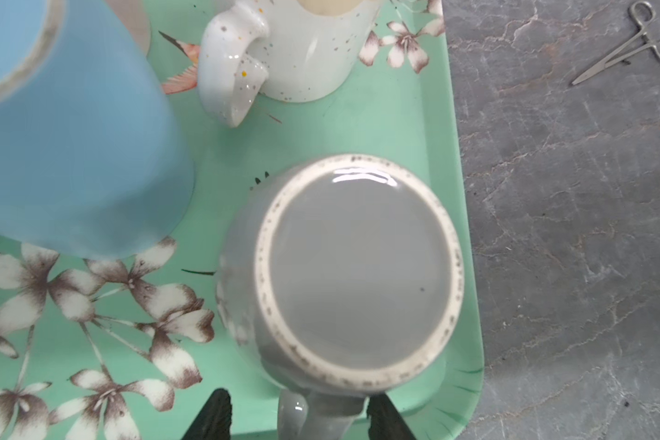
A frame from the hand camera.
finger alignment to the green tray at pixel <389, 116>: Right 5.9 cm, up 5.8 cm
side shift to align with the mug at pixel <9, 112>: Left 5.9 cm
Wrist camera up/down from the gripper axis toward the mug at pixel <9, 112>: Up
